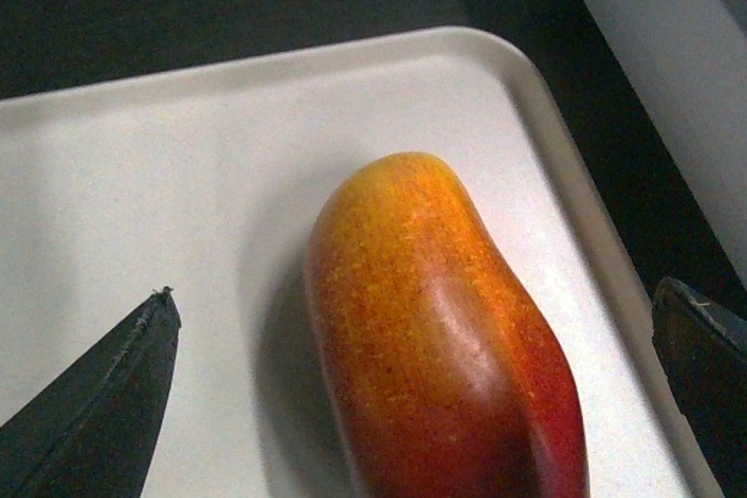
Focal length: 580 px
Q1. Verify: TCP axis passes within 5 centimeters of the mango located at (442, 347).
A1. yes

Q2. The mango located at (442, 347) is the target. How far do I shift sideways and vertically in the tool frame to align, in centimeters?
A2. Shift 0.8 centimeters right and 2.3 centimeters down.

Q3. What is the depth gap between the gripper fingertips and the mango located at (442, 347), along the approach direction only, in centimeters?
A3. Roughly 1.4 centimeters ahead of the tips.

